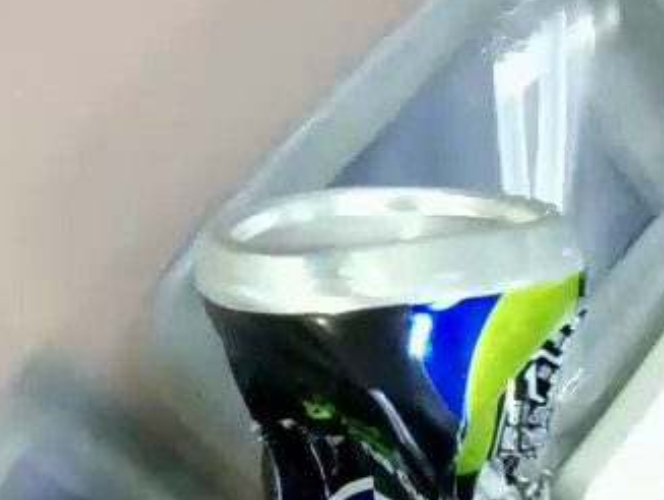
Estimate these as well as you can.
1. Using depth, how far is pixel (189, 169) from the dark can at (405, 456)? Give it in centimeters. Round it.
31
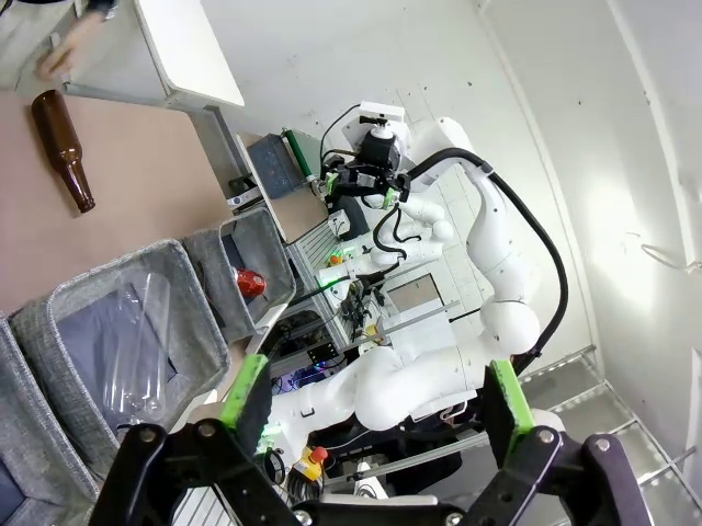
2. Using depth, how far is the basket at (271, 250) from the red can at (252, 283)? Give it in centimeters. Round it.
13
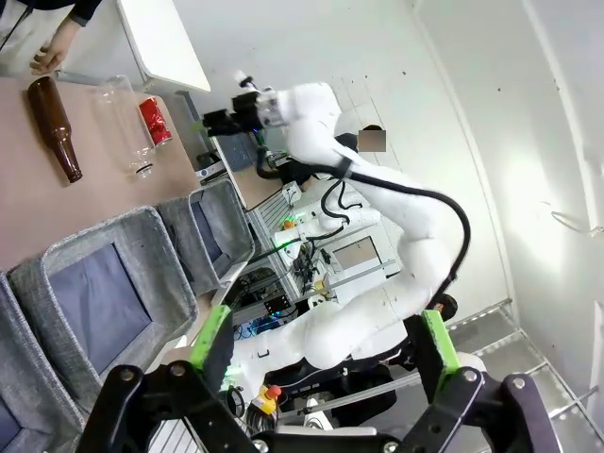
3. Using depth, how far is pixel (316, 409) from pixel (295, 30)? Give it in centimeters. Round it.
280
